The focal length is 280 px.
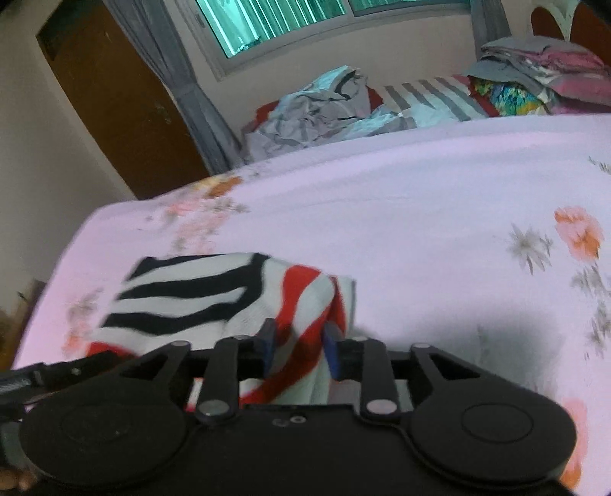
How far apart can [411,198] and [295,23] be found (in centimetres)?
168.1

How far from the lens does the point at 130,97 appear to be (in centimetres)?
145.5

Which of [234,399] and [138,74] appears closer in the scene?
[234,399]

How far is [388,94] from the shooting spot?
123.1 cm

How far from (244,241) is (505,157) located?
1.005 ft

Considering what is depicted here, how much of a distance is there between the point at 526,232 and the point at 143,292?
34.5cm

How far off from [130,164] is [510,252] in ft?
7.877

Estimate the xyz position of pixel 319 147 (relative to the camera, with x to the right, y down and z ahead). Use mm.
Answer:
(28, -162, 387)

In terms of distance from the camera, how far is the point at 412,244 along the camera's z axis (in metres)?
0.218

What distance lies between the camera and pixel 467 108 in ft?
2.931

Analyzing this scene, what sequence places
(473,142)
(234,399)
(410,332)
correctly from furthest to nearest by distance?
1. (473,142)
2. (410,332)
3. (234,399)

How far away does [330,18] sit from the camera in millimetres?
1150

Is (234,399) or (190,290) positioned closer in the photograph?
(234,399)

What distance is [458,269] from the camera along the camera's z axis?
0.616 ft

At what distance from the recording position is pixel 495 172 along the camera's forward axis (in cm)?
22.9

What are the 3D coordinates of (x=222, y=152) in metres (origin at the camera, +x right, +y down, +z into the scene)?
(-0.477, -0.669, 1.619)

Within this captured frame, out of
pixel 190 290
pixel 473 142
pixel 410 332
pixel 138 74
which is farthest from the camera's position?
pixel 138 74

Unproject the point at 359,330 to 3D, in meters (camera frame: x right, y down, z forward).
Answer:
(0.041, 0.049, 0.189)

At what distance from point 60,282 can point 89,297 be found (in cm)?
16.4

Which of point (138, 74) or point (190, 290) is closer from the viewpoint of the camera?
point (190, 290)

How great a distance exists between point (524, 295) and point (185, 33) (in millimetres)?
1925

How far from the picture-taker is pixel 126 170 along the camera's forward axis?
1.921 m

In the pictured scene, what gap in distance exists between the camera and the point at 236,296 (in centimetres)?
19.2
